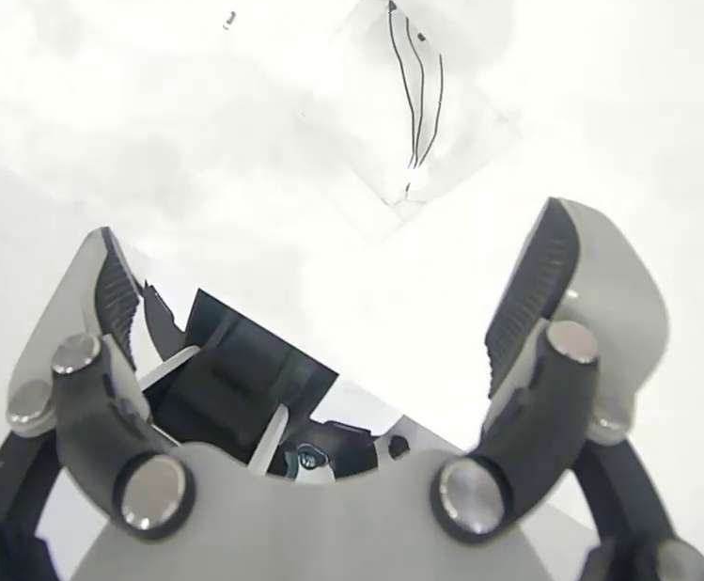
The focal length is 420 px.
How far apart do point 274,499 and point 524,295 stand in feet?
0.199

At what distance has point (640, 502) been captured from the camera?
0.083 meters

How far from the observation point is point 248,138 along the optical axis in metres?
0.255

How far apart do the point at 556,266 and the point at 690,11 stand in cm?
16.8

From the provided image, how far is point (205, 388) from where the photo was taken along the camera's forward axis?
739mm

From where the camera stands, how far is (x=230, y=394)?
756 mm

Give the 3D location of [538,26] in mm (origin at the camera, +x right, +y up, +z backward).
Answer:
(87, 124, -180)

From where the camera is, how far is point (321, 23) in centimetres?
20.2

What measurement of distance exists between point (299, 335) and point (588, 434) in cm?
27.5

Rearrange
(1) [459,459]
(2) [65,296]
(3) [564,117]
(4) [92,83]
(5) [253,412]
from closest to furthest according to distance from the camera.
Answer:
(1) [459,459] < (2) [65,296] < (3) [564,117] < (4) [92,83] < (5) [253,412]

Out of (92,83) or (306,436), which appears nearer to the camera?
(92,83)

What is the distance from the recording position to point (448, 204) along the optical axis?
24.5 centimetres

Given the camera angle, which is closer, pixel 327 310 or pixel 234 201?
pixel 234 201

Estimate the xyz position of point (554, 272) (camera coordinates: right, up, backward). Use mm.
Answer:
(40, 5, -89)

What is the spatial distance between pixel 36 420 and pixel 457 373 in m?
0.274

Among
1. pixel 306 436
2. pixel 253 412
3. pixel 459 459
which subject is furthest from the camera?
pixel 306 436

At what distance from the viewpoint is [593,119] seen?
0.198 meters

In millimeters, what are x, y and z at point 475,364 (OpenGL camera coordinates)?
(81, -45, -308)

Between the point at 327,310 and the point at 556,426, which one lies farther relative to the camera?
the point at 327,310

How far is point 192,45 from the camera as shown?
228 mm

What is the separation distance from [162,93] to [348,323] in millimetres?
210

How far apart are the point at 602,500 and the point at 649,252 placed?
19.0 centimetres

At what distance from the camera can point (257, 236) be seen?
0.300 m
